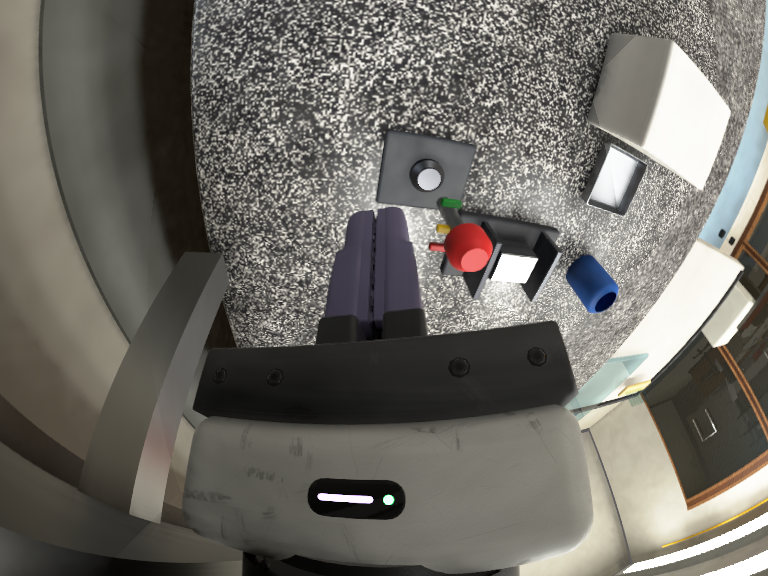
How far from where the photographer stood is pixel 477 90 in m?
0.355

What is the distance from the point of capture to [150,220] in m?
0.804

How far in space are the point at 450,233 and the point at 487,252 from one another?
0.128ft

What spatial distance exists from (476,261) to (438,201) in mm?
116

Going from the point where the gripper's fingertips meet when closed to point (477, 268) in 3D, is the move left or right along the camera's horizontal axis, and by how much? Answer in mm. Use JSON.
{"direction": "right", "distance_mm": 87}

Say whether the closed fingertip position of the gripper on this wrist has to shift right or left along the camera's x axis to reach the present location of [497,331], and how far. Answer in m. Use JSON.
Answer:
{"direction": "right", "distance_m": 0.026}

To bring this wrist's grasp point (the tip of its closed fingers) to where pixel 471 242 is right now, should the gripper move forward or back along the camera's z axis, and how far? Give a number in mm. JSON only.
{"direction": "forward", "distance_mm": 127}

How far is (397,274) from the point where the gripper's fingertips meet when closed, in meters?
0.043

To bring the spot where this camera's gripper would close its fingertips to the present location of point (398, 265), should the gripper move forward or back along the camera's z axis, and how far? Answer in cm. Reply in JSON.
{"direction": "back", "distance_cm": 3.8}

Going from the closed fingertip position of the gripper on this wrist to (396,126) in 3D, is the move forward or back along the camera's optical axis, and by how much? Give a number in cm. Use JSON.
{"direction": "forward", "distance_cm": 25.9}

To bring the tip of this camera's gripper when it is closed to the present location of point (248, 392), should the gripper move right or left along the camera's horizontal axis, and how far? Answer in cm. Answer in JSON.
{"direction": "left", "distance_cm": 3.3}

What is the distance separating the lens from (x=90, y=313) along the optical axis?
54.1cm

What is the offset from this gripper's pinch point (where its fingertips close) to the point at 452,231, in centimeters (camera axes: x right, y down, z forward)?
(6.4, -3.3, 14.3)

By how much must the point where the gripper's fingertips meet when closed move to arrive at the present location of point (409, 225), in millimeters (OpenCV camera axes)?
(43, -86, 372)

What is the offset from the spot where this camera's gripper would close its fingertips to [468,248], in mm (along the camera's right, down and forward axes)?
(75, -15, 127)

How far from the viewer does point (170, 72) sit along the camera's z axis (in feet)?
2.224

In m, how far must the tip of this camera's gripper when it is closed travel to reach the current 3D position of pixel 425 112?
0.343

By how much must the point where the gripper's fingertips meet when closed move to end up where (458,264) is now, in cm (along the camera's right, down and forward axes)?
(6.8, -0.2, 14.0)

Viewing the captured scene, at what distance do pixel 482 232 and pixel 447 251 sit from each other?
0.037 meters

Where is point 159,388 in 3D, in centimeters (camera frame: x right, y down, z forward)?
(-26.5, 11.9, 27.3)
